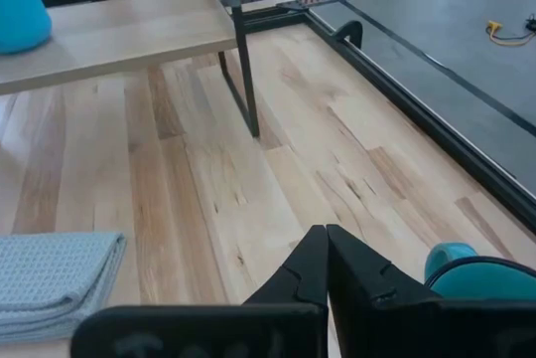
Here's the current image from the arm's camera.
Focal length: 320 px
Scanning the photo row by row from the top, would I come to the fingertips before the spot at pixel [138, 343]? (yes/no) Yes.
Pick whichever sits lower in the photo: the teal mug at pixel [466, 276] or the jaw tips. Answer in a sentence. The teal mug at pixel [466, 276] is lower in the photo.
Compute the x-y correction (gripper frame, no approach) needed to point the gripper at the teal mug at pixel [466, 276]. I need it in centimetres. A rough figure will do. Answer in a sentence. To line the gripper up with the teal mug at pixel [466, 276] in its own frame, it should move 11 centimetres to the right and 9 centimetres down.
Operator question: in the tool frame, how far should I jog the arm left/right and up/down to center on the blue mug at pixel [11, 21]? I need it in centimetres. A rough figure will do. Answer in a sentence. To line the gripper up with the blue mug at pixel [11, 21] in its own frame, it should move 29 centimetres to the left and 9 centimetres up.
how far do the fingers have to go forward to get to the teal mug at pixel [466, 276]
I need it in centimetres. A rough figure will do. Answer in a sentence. In the pointing direction, the distance still to close between the jaws and the teal mug at pixel [466, 276] is 9 centimetres.
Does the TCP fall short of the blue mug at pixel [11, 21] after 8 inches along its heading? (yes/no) Yes
